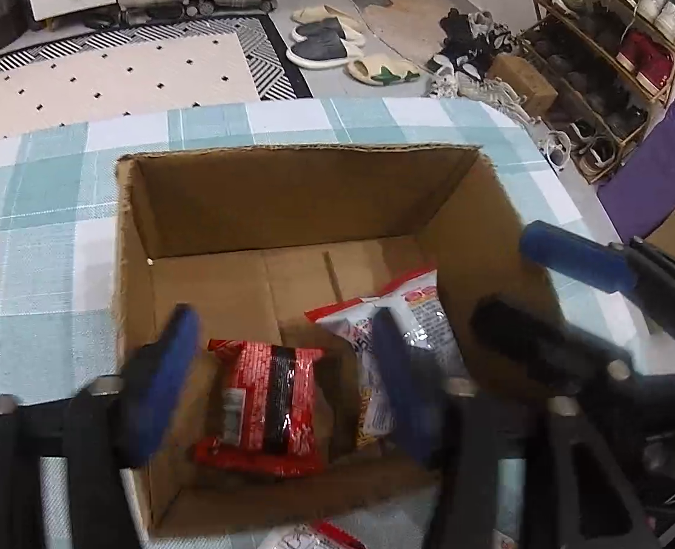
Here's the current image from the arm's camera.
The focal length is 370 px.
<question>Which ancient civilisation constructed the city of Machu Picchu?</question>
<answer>The Inca civilisation</answer>
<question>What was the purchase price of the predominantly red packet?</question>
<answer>The photo cannot show that.</answer>
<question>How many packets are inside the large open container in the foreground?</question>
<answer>Two</answer>
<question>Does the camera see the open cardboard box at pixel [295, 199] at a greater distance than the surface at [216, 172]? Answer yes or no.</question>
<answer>Yes.</answer>
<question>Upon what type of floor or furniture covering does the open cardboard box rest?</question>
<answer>Tablecloth</answer>
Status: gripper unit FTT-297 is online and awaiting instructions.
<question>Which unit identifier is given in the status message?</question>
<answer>The unit identifier given is FTT-297.</answer>
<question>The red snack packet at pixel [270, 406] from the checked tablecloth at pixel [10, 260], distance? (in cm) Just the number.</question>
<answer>25.0</answer>
